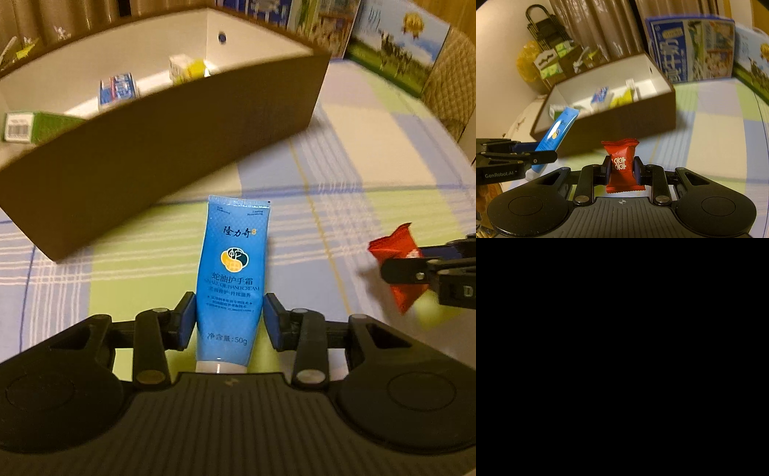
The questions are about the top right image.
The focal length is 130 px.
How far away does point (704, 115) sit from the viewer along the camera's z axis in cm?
30.8

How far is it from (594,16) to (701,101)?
1583 mm

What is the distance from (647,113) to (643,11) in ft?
4.228

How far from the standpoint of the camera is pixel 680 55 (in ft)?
1.091

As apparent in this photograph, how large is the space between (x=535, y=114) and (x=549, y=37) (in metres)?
1.071

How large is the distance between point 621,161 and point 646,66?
15.28 inches

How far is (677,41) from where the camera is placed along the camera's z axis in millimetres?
301

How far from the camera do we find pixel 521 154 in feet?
0.428

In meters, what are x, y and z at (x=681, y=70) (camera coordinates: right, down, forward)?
(0.182, -0.175, 0.370)

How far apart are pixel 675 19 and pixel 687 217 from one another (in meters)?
0.393

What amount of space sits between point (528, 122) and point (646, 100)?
135.9 cm

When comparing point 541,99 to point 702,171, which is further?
point 541,99

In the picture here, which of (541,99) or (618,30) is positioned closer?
(618,30)

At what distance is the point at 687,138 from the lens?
287 millimetres

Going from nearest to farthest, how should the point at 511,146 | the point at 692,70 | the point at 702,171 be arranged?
1. the point at 511,146
2. the point at 702,171
3. the point at 692,70

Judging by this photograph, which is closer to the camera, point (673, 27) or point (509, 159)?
point (509, 159)

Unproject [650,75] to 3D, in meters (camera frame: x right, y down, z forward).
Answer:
(0.096, -0.172, 0.435)

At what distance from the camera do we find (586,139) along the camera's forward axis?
302 millimetres

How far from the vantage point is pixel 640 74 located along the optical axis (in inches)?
17.71

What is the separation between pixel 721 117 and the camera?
0.944 ft

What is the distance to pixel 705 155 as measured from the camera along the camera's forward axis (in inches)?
9.69

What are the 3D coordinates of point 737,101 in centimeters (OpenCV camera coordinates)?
(34.1, -7.4, 29.5)

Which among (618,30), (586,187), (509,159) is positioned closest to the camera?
(586,187)
